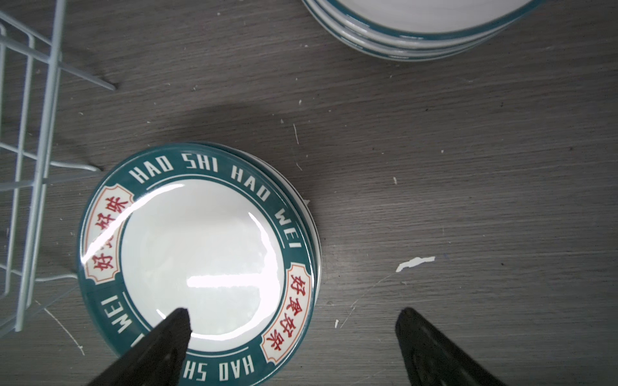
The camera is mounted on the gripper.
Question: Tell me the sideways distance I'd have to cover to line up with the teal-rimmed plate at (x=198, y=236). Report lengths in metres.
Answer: 0.08 m left

